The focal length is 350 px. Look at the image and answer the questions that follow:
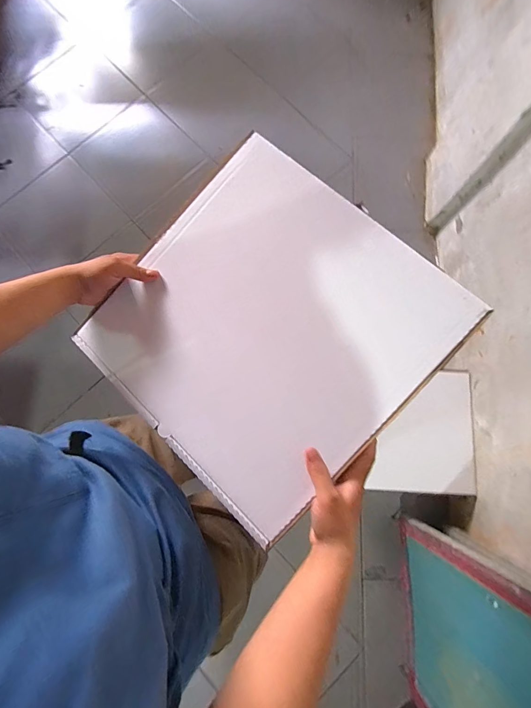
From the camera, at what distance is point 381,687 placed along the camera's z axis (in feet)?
3.775

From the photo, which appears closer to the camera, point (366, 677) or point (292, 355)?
point (292, 355)

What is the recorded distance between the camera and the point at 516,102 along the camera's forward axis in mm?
937

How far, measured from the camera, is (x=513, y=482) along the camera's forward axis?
0.910m

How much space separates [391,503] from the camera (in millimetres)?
1205

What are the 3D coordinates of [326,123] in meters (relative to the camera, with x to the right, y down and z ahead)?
(0.302, -1.142, 1.715)

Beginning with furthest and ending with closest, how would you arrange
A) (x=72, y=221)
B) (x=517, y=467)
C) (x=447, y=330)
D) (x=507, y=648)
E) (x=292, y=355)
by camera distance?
(x=72, y=221) → (x=517, y=467) → (x=507, y=648) → (x=292, y=355) → (x=447, y=330)

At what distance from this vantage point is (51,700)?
0.153 metres

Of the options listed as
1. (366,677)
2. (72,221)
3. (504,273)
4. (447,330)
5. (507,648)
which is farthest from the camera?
(72,221)

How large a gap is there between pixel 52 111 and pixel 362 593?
2.388 m

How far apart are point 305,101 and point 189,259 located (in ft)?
5.665

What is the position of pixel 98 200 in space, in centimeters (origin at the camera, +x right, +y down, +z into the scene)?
(-77.0, -70.9, 159.3)

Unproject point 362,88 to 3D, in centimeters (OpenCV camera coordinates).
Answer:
(47.3, -130.2, 170.2)

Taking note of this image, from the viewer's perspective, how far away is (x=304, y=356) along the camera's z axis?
432 mm

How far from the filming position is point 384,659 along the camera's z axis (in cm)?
118.1

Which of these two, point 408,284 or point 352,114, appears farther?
point 352,114

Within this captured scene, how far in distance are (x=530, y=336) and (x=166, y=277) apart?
920 mm

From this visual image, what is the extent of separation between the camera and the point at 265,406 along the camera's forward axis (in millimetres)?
427

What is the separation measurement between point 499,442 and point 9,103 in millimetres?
2352

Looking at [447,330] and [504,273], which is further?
[504,273]

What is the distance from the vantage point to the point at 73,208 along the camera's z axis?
1.572 meters

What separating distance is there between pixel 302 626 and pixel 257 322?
0.317 m

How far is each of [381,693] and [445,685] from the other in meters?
0.406
